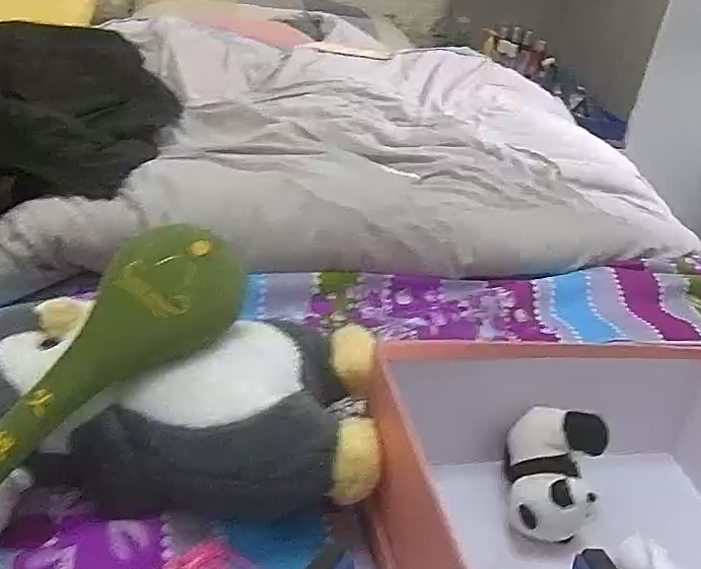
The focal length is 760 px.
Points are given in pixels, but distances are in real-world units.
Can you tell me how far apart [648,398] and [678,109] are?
167.2cm

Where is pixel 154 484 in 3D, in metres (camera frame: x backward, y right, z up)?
(-0.478, -0.132, -0.127)

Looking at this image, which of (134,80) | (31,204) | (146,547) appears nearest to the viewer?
(146,547)

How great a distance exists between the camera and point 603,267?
943 millimetres

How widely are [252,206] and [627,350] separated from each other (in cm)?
38.8

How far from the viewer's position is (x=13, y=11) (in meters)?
1.51

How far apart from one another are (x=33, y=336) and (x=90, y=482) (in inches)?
4.34

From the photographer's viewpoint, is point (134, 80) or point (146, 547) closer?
point (146, 547)

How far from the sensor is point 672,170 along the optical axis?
2.13 meters

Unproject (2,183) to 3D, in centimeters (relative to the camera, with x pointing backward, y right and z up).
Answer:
(-67.2, -33.5, 10.5)

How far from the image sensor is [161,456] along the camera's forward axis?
470 millimetres

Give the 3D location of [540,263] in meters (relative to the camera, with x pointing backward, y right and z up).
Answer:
(-0.890, 0.225, 0.028)

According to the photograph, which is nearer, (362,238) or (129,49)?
(362,238)

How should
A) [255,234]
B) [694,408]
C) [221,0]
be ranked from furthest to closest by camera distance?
[221,0]
[255,234]
[694,408]

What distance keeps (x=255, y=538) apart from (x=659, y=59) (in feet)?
6.03

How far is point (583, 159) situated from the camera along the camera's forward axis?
1227 millimetres

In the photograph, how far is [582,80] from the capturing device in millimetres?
2146

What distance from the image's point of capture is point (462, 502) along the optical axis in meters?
0.56

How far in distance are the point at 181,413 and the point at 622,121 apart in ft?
5.94

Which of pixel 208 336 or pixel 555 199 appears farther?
pixel 555 199

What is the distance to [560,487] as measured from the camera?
0.52 m

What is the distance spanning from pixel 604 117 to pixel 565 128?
0.76m

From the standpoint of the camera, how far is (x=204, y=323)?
504 millimetres
